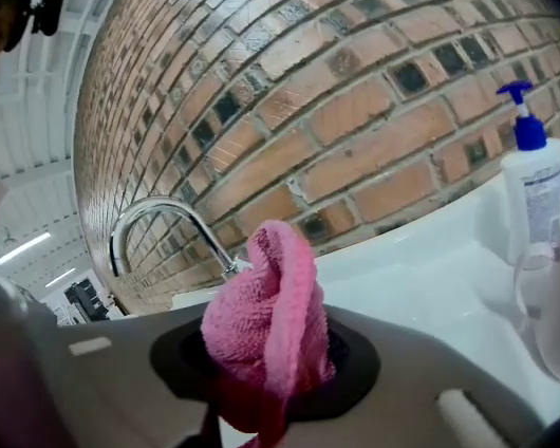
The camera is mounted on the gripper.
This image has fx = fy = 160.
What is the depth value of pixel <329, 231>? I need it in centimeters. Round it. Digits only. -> 24
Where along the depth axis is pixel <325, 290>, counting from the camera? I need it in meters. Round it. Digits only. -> 0.23
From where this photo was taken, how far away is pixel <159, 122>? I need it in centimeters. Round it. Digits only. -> 27
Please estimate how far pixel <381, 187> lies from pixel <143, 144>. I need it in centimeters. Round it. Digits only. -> 54
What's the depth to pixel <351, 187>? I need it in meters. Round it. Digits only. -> 0.21
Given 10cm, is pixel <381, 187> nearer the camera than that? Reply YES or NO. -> NO
